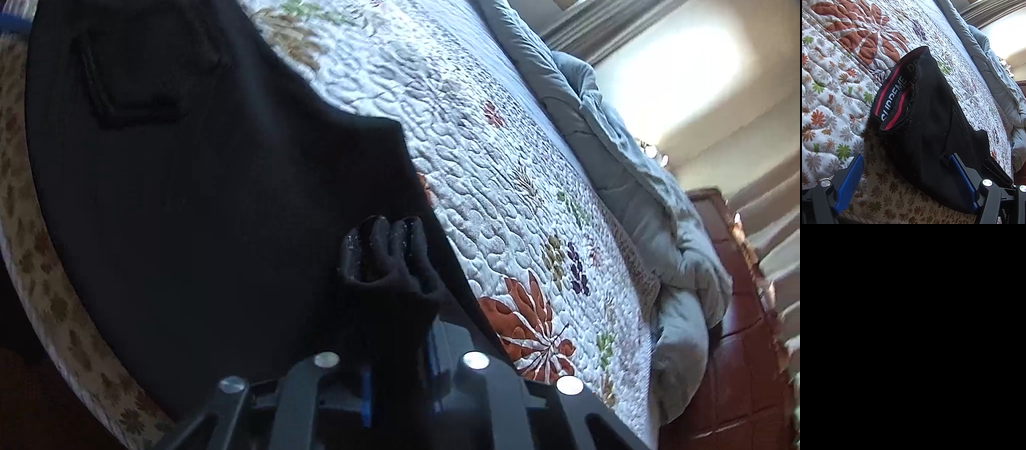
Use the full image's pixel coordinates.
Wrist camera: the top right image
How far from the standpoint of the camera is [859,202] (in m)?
0.087

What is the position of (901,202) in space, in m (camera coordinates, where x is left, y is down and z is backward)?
(0.011, 0.088, -0.114)

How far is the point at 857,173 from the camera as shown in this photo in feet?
0.282

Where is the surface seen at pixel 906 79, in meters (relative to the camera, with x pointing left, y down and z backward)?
(0.008, -0.035, -0.145)

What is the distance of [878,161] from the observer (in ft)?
0.371

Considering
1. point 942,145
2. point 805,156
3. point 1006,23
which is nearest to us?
point 805,156

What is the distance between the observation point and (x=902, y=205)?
0.114m

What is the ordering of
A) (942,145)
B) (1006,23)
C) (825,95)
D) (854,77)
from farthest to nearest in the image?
(1006,23)
(942,145)
(854,77)
(825,95)

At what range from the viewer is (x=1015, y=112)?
81.4 cm

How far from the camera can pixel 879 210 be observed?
0.095m

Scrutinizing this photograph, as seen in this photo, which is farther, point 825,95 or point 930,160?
point 930,160

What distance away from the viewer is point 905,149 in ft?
0.356

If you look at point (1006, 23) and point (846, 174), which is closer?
point (846, 174)

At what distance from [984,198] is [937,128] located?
11.1cm

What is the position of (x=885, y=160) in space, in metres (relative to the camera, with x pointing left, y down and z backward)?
(0.026, 0.044, -0.118)

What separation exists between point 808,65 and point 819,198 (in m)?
0.101

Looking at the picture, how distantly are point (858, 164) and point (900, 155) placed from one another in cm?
3.6

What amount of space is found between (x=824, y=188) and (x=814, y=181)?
2.2 cm

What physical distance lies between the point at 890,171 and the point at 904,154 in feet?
0.085

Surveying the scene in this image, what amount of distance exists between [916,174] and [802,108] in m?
0.109

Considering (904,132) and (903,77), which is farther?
(903,77)

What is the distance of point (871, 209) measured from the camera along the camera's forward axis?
0.091 m
